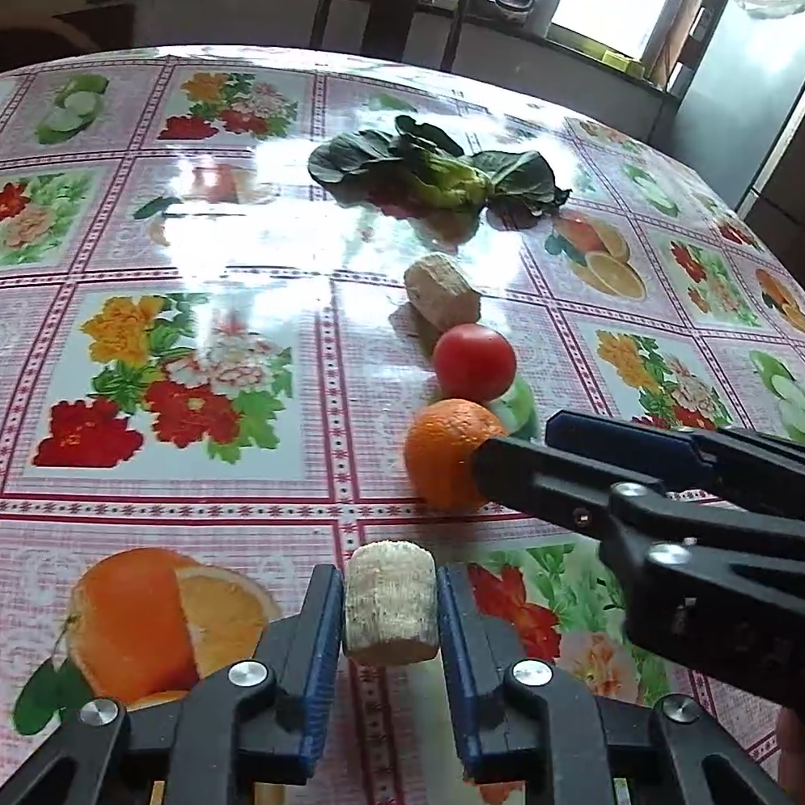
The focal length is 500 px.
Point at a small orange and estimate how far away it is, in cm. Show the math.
Location: (445, 435)
Opposite edges: (433, 506), (465, 400)
Size in the image = sqrt((465 - 433)^2 + (506 - 400)^2) = 111 px
Real size ≈ 3.5 cm
Distance from the camera = focal length * real size / size in the image = 500 * 3.5 / 111 = 15.8 cm
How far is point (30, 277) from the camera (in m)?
0.189
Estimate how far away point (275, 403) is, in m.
0.178
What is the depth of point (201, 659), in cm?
12.2
